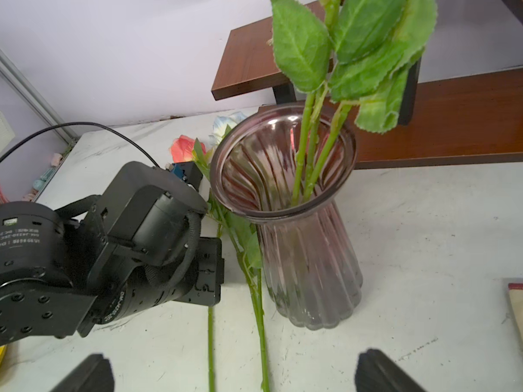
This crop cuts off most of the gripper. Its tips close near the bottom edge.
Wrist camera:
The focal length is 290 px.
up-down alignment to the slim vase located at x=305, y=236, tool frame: Down by 25 millimetres.
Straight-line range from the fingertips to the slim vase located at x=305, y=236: 127 millimetres.
